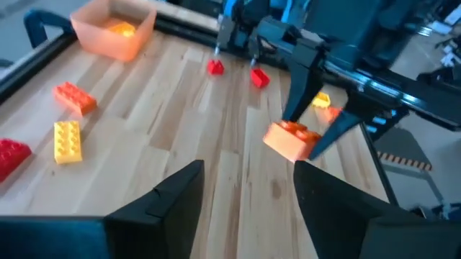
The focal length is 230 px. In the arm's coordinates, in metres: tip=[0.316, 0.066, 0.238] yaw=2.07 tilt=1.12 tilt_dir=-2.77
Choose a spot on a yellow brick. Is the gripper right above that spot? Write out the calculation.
Yellow brick: pixel (68, 146)
Spot straight below the gripper: below the picture
Offset right in the picture ≈ -0.197 m
Offset up in the picture ≈ 0.153 m
Picture right, in the arm's axes = (cos(yaw), sin(yaw)) = (cos(2.07), sin(2.07)) = (-0.479, 0.878)
Picture up, in the arm's axes = (-sin(yaw), cos(yaw)) = (-0.878, -0.479)
Move = offset right × picture right + offset up × picture up = -0.197 × (-0.479, 0.878) + 0.153 × (-0.878, -0.479) = (-0.040, -0.246) m
New position = tip + move = (0.316, 0.066) + (-0.040, -0.246) = (0.276, -0.180) m
Distance to move = √((-0.040)² + (-0.246)²) = 0.249 m
Lined up (within 0.02 m)? 0.249 ≥ 0.02, so no
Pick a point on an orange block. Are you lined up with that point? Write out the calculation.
Orange block: pixel (70, 96)
Spot straight below the gripper: below the picture
Offset right in the picture ≈ -0.235 m
Offset up in the picture ≈ 0.251 m
Picture right, in the arm's axes = (cos(yaw), sin(yaw)) = (cos(2.07), sin(2.07)) = (-0.479, 0.878)
Picture up, in the arm's axes = (-sin(yaw), cos(yaw)) = (-0.878, -0.479)
Move = offset right × picture right + offset up × picture up = -0.235 × (-0.479, 0.878) + 0.251 × (-0.878, -0.479) = (-0.108, -0.327) m
New position = tip + move = (0.316, 0.066) + (-0.108, -0.327) = (0.208, -0.261) m
Distance to move = √((-0.108)² + (-0.327)²) = 0.344 m
Lined up (within 0.02 m)? 0.344 ≥ 0.02, so no
